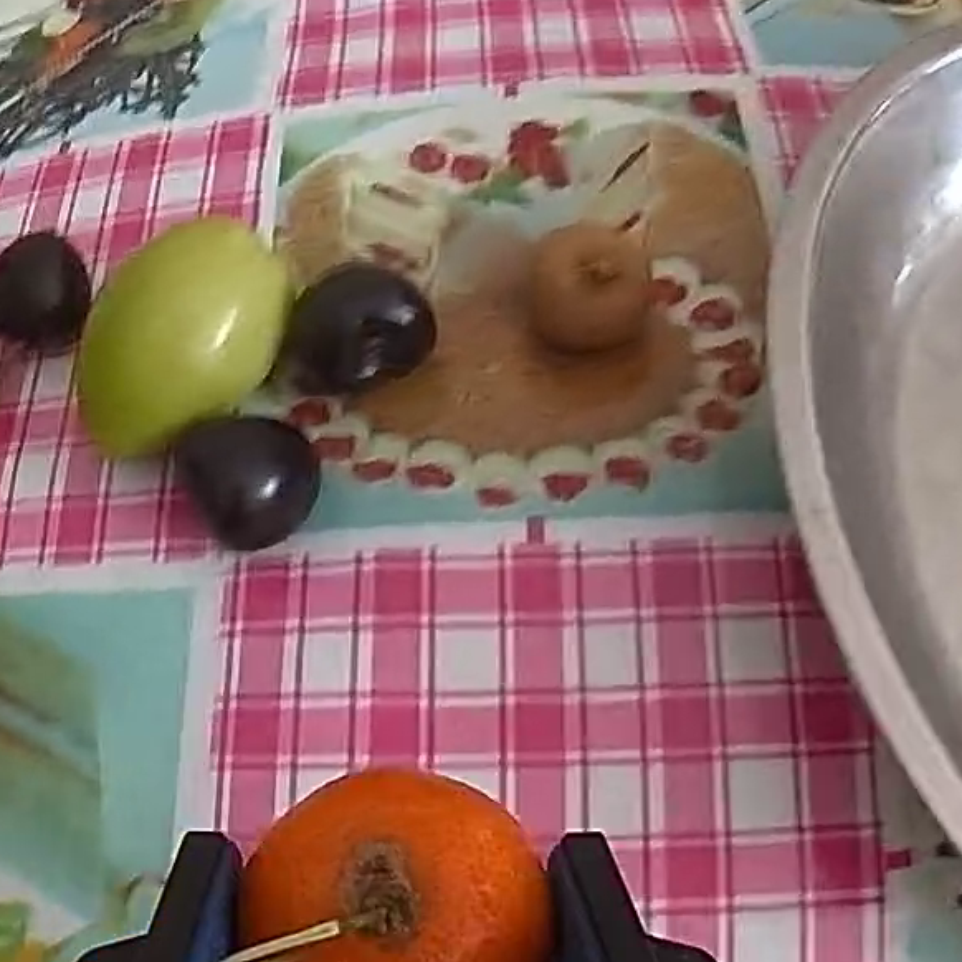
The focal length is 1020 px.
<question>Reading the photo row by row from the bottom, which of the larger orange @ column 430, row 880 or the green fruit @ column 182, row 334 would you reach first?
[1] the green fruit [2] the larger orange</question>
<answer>2</answer>
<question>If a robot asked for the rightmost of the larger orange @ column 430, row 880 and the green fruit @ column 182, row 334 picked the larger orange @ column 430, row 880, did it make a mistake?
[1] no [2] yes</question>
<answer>1</answer>
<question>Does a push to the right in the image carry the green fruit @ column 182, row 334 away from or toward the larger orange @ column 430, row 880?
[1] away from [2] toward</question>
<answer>2</answer>
